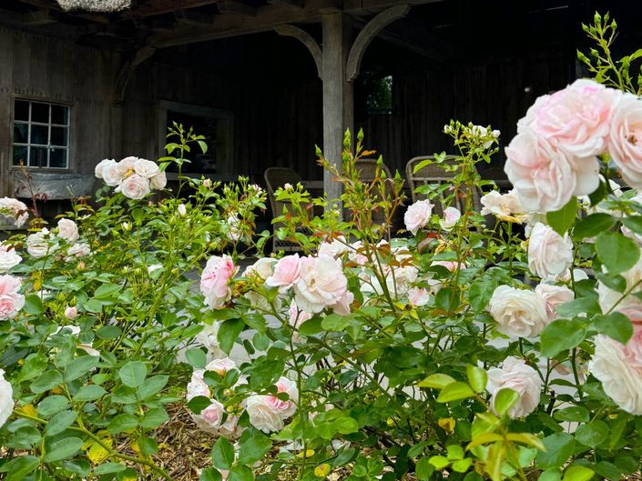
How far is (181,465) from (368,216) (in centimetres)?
103

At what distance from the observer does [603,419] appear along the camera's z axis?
856mm

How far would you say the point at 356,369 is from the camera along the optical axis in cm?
113

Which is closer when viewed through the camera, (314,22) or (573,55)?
(314,22)

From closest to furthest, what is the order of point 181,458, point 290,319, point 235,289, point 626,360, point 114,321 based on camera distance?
point 626,360, point 235,289, point 290,319, point 181,458, point 114,321

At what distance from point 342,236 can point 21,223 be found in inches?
55.7

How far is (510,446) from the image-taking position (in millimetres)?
593

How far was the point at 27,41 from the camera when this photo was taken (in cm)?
619

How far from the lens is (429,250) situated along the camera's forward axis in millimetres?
1507

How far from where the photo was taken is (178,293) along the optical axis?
5.28ft

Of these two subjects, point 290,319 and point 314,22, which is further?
point 314,22

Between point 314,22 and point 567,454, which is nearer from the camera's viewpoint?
point 567,454

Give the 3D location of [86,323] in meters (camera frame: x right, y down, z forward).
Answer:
(-0.50, 0.18, 1.42)

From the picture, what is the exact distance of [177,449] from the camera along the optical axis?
6.05ft

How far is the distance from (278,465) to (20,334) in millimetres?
615

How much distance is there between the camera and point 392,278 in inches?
47.1

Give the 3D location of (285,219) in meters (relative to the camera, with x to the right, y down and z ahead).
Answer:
(-0.06, -0.04, 1.13)

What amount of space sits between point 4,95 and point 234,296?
5877 millimetres

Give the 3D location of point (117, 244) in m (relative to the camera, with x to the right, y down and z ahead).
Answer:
(-0.61, 0.01, 1.98)

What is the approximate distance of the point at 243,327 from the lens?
0.97 m

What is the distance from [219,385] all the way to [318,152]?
42cm

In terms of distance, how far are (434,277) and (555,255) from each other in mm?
266

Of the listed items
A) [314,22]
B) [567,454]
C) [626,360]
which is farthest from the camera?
[314,22]
